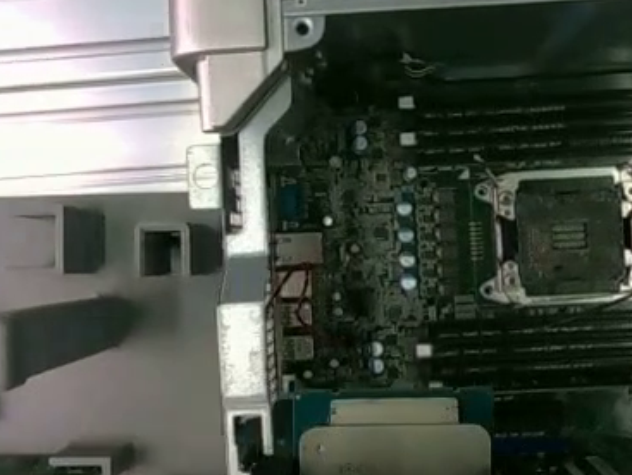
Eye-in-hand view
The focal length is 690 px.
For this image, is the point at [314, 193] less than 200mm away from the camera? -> no
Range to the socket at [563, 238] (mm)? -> 377mm
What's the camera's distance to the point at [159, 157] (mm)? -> 418mm
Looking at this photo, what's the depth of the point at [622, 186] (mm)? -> 372mm
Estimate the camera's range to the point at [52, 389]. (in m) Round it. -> 0.42m
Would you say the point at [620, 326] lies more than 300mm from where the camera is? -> yes
